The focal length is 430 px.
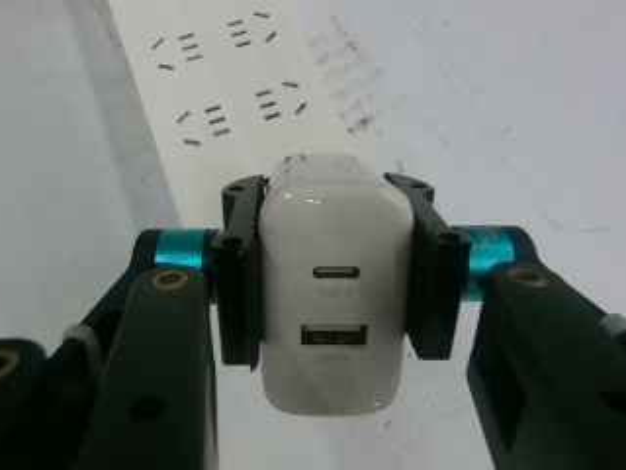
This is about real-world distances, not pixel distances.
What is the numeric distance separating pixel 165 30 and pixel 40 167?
0.10m

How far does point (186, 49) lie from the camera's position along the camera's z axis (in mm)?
202

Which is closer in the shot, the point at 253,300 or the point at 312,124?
the point at 253,300

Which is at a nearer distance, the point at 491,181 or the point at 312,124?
the point at 312,124

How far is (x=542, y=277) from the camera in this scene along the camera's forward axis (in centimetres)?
7.9

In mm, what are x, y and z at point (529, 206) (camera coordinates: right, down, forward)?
(115, -15, 234)

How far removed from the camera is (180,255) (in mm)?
92

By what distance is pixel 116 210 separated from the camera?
209 millimetres

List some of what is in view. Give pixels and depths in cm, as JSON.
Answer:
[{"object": "white charger", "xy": [335, 294], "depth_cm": 9.8}]

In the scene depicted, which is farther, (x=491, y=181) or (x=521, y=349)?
(x=491, y=181)

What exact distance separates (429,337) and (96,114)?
8.19 inches

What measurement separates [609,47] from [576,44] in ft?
0.07

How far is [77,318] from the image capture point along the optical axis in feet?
0.64

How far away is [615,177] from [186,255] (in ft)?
0.81

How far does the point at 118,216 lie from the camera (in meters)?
0.21

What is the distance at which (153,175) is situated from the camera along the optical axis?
0.21 meters

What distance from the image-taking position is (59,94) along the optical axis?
0.22m

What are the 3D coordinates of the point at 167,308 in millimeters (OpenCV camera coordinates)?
(-24, 12, 68)
